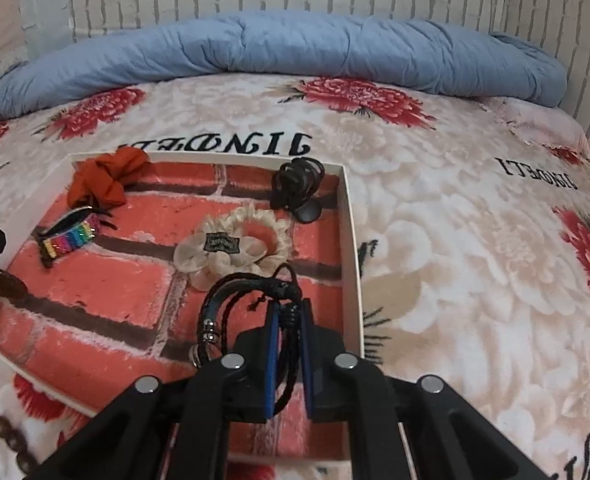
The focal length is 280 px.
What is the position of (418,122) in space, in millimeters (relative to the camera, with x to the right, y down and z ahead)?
(216, -202, 424)

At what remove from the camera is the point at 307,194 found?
235mm

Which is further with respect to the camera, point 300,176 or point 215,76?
point 215,76

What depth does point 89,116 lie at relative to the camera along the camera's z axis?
41.8 cm

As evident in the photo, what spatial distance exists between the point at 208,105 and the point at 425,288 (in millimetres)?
424

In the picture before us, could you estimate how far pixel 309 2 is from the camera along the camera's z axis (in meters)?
0.742

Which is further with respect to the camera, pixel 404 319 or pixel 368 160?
pixel 368 160

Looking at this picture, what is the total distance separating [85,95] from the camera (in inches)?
20.30

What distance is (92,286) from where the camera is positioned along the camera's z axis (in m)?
0.179

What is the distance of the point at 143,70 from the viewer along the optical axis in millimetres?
517

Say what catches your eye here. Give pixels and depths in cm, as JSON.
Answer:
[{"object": "shallow tray", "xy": [348, 226], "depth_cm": 21.1}]

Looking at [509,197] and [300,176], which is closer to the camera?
[300,176]

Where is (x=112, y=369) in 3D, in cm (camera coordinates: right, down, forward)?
(-11.8, 8.5, 14.1)

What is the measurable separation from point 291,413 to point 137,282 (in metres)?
0.144

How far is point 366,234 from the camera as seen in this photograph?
0.243 meters

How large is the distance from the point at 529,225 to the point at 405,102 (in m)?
0.360

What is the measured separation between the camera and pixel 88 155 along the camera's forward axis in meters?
0.255

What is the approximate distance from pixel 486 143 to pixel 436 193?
10.86 inches
